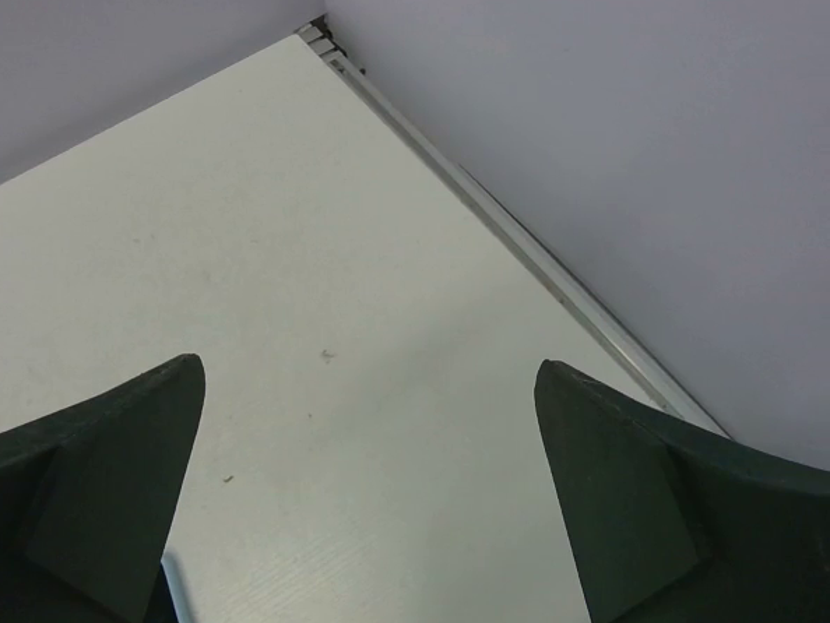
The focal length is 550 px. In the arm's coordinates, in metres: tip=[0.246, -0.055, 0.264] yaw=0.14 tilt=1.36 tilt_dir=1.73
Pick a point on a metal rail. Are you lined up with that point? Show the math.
Metal rail: pixel (523, 247)
Going straight down, the gripper lands at: (417, 506)
Gap right in the picture ≈ 0.101 m
Gap up in the picture ≈ 0.214 m
Picture right, in the arm's axes = (cos(yaw), sin(yaw)) = (cos(0.14), sin(0.14)) = (0.990, 0.140)
Picture up, in the arm's axes = (-sin(yaw), cos(yaw)) = (-0.140, 0.990)
Move = gap right * picture right + gap up * picture up = 0.101 * (0.990, 0.140) + 0.214 * (-0.140, 0.990) = (0.070, 0.226) m
New position = tip + move = (0.246, -0.055) + (0.070, 0.226) = (0.316, 0.171) m
Distance to move = sqrt(0.070^2 + 0.226^2) = 0.237 m
Lined up (within 0.02 m)? 0.237 >= 0.02, so no
